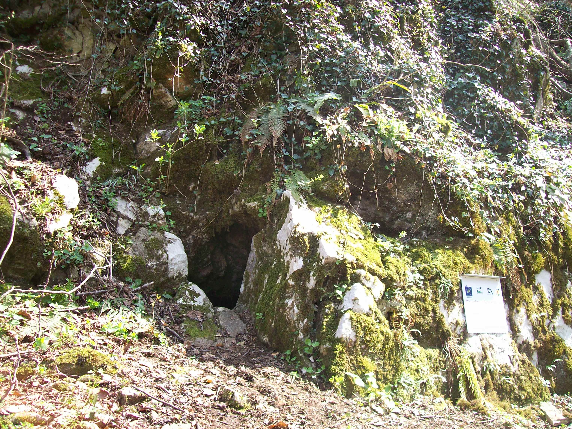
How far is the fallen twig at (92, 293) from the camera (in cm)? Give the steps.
Endpoints: (76, 293), (112, 289)
True span ≈ 30.3 cm
Span in the image = √((112 - 76)² + (293 - 289)²) = 36 px
Focal length ≈ 590 px
Depth = focal length × true span / span in the image = 590 × 30.3 / 36 = 496.6 cm
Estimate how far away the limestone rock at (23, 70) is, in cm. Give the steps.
Endpoints: (15, 68), (32, 70)
True span ≈ 18.1 cm
Span in the image = √((32 - 15)² + (70 - 68)²) = 17 px
Depth = focal length × true span / span in the image = 590 × 18.1 / 17 = 628.2 cm
